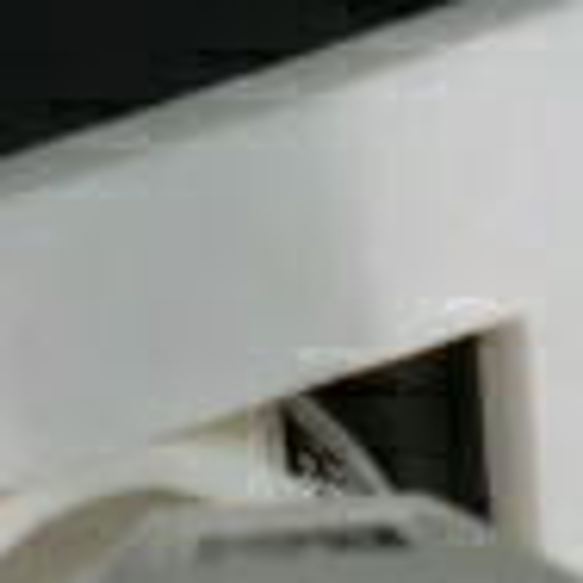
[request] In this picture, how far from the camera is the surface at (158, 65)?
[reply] Approx. 0.146 metres.
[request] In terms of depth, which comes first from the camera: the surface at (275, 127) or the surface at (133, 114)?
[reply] The surface at (275, 127).
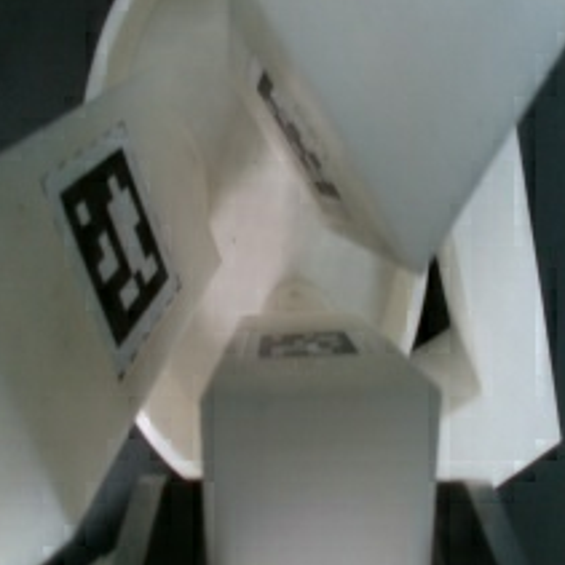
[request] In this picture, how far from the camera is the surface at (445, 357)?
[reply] Approx. 0.147 metres.
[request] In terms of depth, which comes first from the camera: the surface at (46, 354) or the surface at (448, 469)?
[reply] The surface at (46, 354).
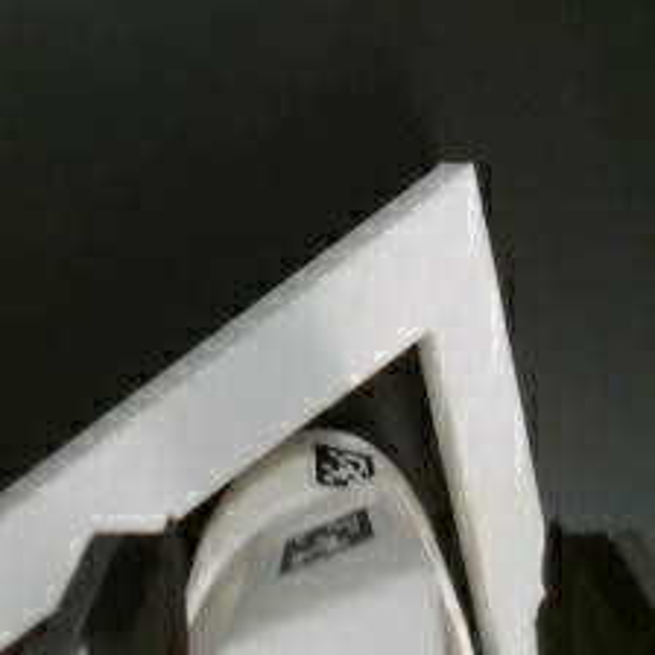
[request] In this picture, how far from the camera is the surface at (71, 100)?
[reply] Approx. 0.145 metres.
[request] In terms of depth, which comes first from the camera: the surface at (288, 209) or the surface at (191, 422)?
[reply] The surface at (191, 422).
